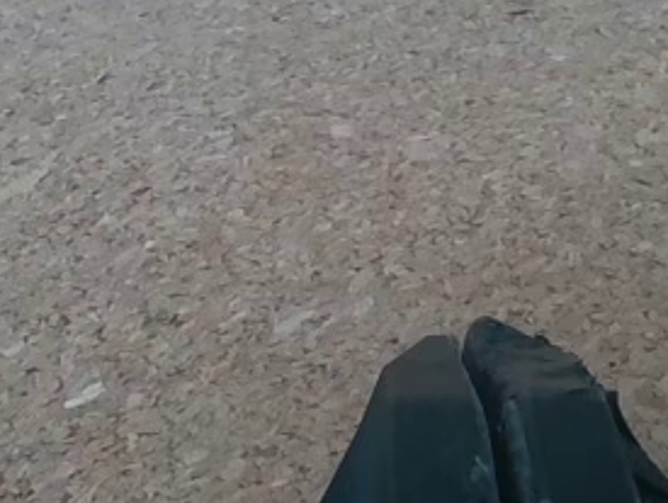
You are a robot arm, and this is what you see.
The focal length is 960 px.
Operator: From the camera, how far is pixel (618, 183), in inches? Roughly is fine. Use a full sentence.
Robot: From where the picture was taken, pixel (618, 183) is about 5 inches away.
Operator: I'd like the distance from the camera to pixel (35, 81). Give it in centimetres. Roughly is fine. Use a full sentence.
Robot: Pixel (35, 81) is at a depth of 15 centimetres.
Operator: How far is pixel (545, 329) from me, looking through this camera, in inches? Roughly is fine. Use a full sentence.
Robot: From the lens, pixel (545, 329) is about 4 inches away.
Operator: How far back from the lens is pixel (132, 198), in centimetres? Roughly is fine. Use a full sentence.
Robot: Looking through the camera, pixel (132, 198) is about 13 centimetres away.
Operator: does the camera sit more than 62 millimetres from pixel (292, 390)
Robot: Yep
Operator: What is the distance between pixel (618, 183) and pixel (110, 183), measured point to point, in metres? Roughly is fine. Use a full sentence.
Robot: The vector from pixel (618, 183) to pixel (110, 183) has a length of 0.07 metres.
